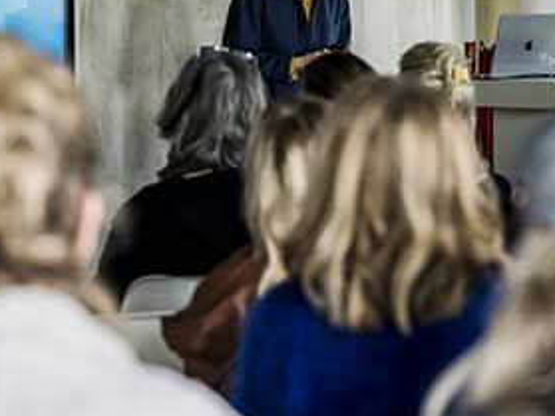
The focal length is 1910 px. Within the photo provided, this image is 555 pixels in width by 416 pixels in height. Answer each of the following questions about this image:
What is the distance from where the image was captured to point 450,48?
4888mm

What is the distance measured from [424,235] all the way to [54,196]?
0.75 m

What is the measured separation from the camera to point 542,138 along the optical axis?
1.70 m

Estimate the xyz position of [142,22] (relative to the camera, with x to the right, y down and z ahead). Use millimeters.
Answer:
(-618, -846, 8773)

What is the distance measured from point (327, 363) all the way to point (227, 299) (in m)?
0.76

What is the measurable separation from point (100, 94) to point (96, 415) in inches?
284

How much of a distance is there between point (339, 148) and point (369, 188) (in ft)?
0.19

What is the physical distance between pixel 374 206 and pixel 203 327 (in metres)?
0.88

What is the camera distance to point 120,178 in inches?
350

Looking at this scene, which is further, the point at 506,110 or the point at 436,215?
the point at 506,110

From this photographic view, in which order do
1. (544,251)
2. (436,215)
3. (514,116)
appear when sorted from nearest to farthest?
(544,251)
(436,215)
(514,116)

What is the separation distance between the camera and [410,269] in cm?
229

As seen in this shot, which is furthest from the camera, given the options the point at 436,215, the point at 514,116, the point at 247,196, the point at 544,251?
the point at 514,116

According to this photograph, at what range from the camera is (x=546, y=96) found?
7.76m

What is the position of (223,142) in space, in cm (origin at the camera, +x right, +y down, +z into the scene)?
(-12, -14, 420)

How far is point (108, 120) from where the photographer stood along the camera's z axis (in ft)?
28.9

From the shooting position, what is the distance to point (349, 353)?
7.67 feet

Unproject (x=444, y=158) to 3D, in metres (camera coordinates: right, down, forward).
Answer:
(0.20, -0.06, 2.27)

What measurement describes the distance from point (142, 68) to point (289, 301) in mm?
6498

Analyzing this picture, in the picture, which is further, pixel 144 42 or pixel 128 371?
pixel 144 42

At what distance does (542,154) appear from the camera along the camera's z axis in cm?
167

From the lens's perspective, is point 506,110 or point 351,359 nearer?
point 351,359

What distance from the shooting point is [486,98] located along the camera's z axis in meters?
8.14
